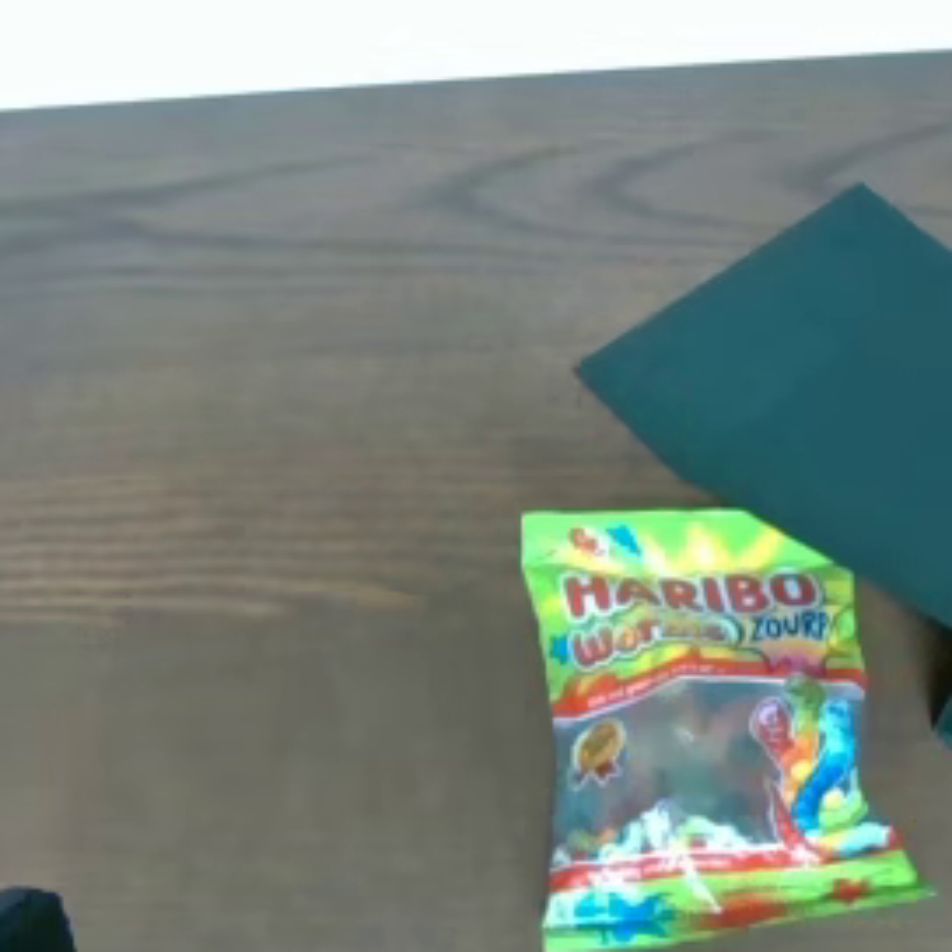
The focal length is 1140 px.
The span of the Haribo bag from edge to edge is 120 mm.
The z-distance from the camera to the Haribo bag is 414 mm.
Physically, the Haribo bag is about 168 mm in length.
